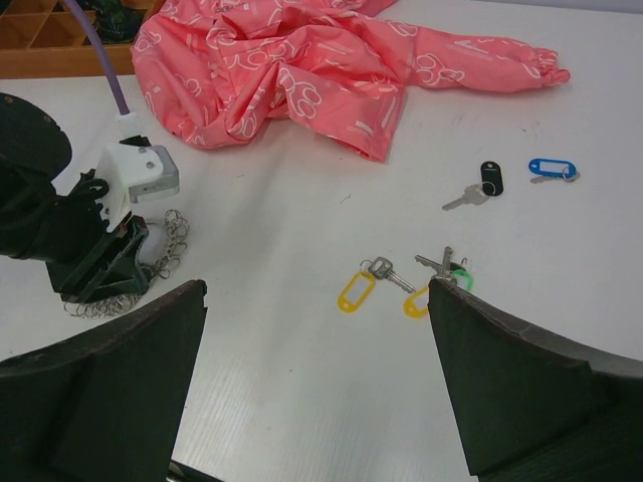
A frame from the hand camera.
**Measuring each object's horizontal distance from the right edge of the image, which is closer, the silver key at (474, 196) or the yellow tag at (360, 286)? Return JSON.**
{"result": "the silver key"}

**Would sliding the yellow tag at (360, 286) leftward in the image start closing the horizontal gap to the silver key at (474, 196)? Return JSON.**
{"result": "no"}

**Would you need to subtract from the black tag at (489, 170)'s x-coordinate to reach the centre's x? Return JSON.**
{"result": "yes"}

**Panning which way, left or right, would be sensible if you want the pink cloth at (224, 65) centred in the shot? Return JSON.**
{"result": "left"}

